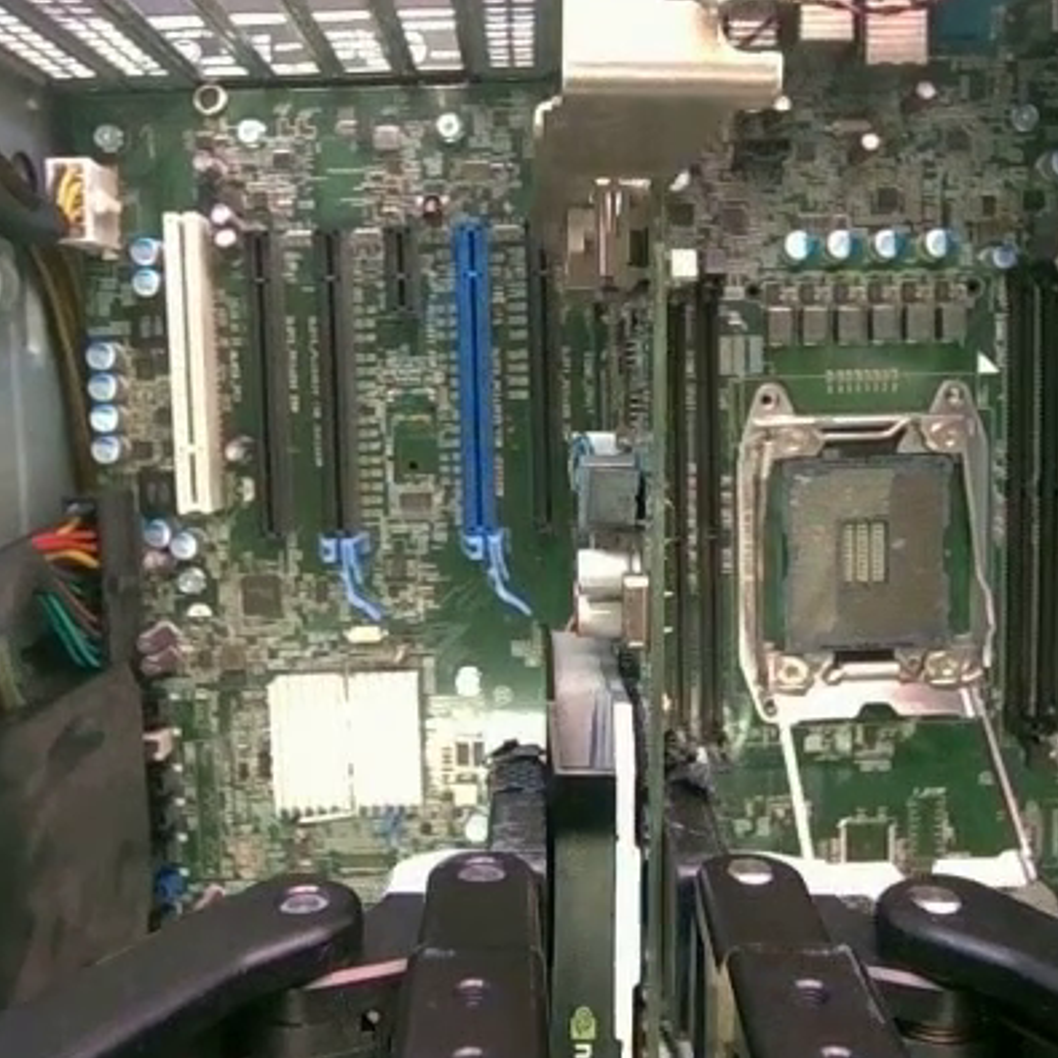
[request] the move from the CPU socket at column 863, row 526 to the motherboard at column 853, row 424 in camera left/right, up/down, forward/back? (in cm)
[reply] left 0.4, up 3.1 and back 0.3
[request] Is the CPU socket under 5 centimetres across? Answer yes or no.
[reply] no
